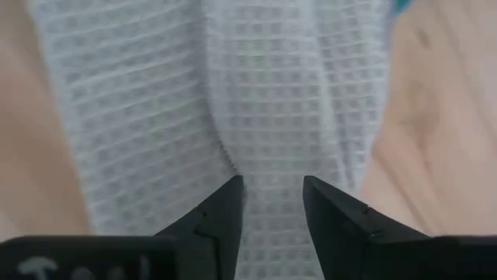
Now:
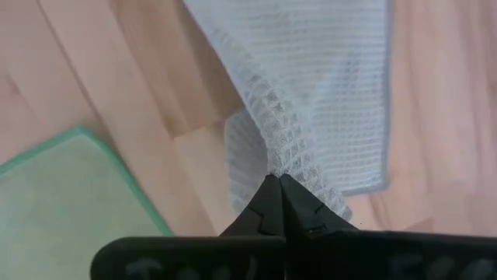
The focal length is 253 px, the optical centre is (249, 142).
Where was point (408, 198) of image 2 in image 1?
out of view
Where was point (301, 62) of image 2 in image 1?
[319, 164]
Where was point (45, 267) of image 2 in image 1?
out of view
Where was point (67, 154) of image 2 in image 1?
out of view
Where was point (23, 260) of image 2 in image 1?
out of view
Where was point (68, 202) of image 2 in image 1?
out of view
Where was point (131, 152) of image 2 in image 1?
out of view
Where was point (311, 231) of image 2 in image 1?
on the gripper
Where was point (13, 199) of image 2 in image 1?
out of view
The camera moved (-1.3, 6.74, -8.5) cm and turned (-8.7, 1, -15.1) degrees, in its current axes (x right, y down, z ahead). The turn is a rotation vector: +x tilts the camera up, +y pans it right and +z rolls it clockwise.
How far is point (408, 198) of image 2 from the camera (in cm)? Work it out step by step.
Same point in image 1: out of view, so can't triangulate
Depth by eye ≈ 26.4 cm
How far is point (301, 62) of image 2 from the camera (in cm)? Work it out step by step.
Same point in image 1: (319, 164)
Lens distortion: small
With the camera's turn undone = (319, 164) rotated by (8.7, -1, 15.1) degrees = (311, 143)
Disparity in y = 143 - 62 = 81 px
Pixels from centre = 143 - 142 = 1 px
Depth = (focal length * move down - pixels from centre * move ahead) / disparity = (253 * 6.74 - 1 * (-8.5)) / 81 = (1705.22 - (-8.5)) / 81 = 1713.72 / 81 = 21.2 cm
